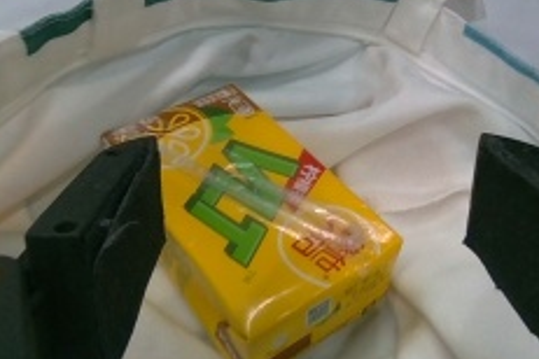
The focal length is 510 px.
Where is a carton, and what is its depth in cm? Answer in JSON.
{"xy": [276, 231], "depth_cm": 17.5}
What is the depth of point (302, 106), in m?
0.252
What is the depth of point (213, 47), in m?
0.237
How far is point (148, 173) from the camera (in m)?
0.092
